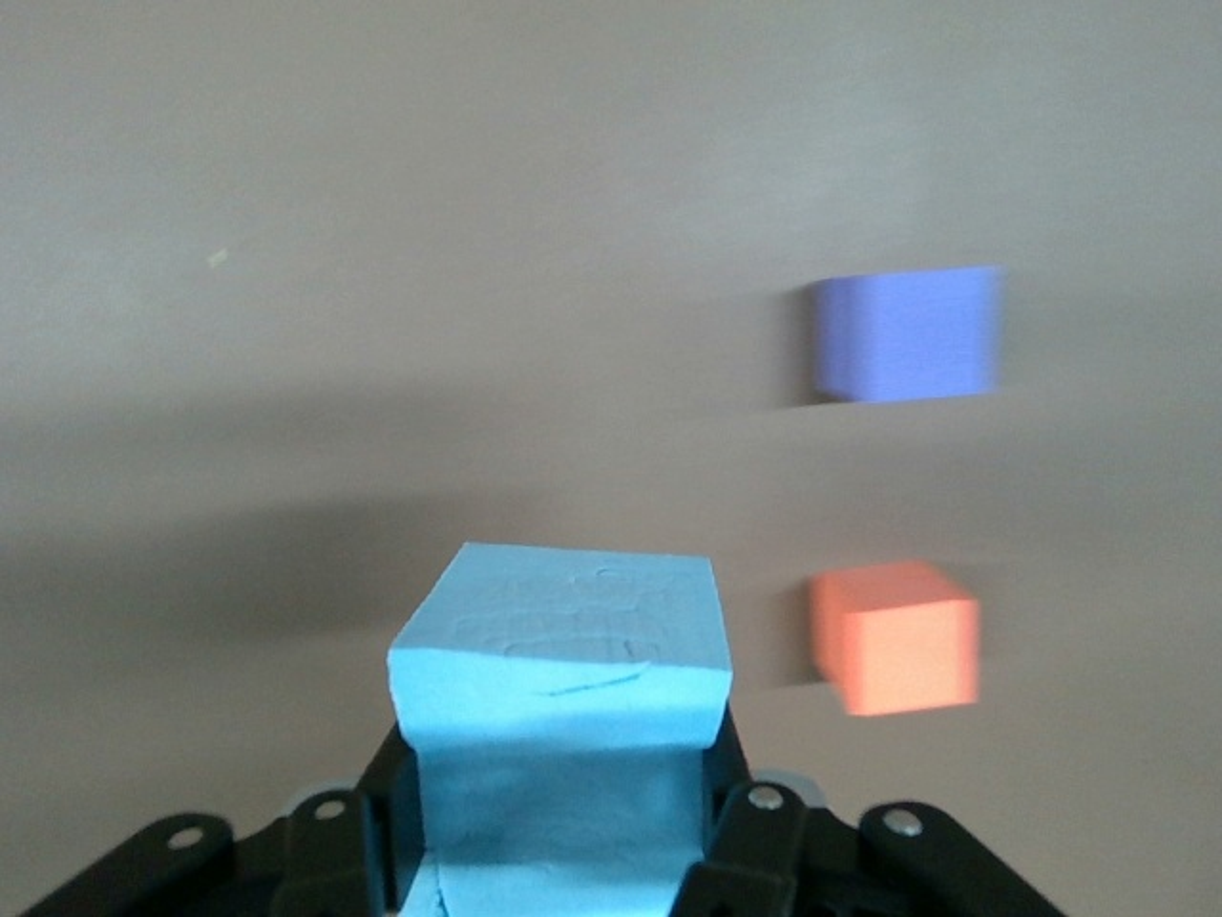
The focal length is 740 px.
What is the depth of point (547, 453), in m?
0.400
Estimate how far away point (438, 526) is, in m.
0.405
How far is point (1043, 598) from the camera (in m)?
0.445
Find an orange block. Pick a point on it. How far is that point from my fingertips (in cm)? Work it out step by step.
Where the fingertips would meet: pixel (567, 730), depth ≈ 16.4 cm
Orange block: pixel (892, 625), depth ≈ 37.7 cm
Forward = object depth − fingertip depth = 37.7 − 16.4 = 21.3 cm
Right of the fingertips ≈ 15.3 cm
Down from the fingertips ≈ 2.4 cm
Total distance = √(forward² + right² + down²) = √(21.3² + 15.3² + 2.4²) = 26.3 cm
